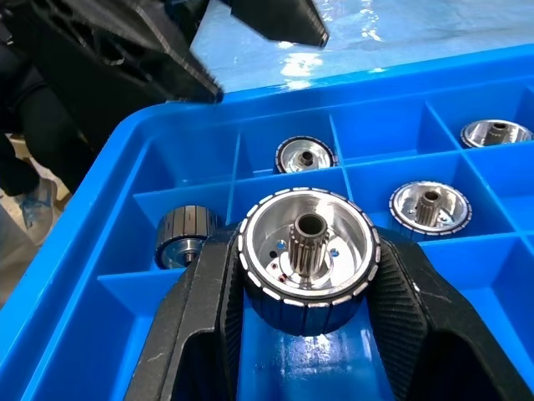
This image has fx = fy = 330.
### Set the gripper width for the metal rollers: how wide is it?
about 3.2 cm

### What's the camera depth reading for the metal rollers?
about 7.6 cm

